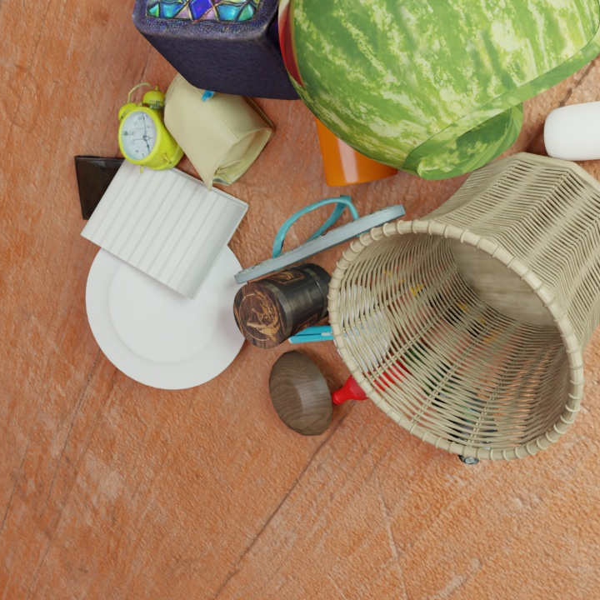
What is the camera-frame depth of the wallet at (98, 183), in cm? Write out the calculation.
Opposite edges: (86, 155), (86, 220)
Physical span across the view ≈ 9.6 cm
Span in the image = 220 - 155 = 65 px
Focal length ≈ 760 px
Distance = focal length × physical span / span in the image = 760 × 9.6 / 65 = 112.2 cm
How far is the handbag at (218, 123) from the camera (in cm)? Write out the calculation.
Opposite edges: (172, 80), (250, 166)
Physical span across the view ≈ 14.2 cm
Span in the image = √((250 - 172)² + (166 - 80)²) = 116 px
Distance = focal length × physical span / span in the image = 760 × 14.2 / 116 = 93.0 cm
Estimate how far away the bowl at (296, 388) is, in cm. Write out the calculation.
Opposite edges: (286, 352), (314, 435)
Physical span across the view ≈ 11.5 cm
Span in the image = √((314 - 286)² + (435 - 352)²) = 88 px
Distance = focal length × physical span / span in the image = 760 × 11.5 / 88 = 99.3 cm
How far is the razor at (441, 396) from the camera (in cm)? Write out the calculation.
Opposite edges: (395, 365), (474, 440)
Physical span across the view ≈ 12.1 cm
Span in the image = √((474 - 395)² + (440 - 365)²) = 109 px
Distance = focal length × physical span / span in the image = 760 × 12.1 / 109 = 84.4 cm
